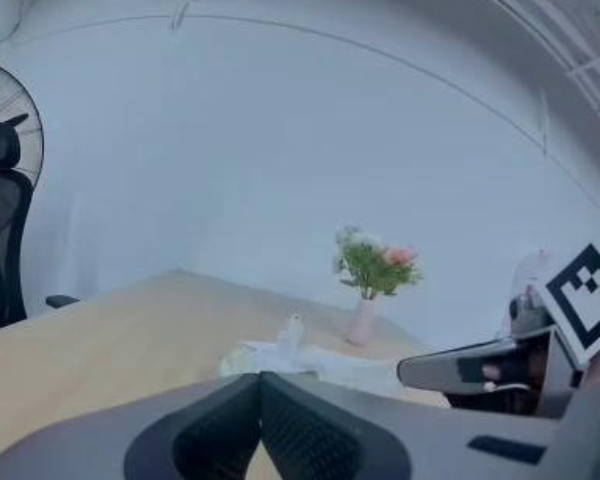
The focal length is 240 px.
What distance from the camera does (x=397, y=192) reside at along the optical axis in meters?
1.121

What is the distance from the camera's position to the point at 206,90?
993 millimetres

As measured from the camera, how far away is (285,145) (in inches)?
41.06

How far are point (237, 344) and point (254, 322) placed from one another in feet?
0.507

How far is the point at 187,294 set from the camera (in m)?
0.615

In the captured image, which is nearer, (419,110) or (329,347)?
(329,347)

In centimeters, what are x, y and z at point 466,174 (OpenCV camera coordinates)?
(92.0, -36.7, 119.9)

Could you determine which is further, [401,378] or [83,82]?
[83,82]

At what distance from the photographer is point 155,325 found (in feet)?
1.196

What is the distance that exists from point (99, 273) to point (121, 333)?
908 millimetres

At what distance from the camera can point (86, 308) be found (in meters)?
0.313

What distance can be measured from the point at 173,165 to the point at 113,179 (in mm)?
318

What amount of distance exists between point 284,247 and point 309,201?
0.230 meters

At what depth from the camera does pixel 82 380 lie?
6.44 inches

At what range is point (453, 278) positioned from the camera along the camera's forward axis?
1170 millimetres

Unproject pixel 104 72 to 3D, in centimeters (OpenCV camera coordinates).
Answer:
(-102.6, -97.2, 90.0)

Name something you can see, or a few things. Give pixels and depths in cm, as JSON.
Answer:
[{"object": "pack", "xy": [279, 356], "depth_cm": 26.3}]

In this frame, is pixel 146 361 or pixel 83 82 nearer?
pixel 146 361
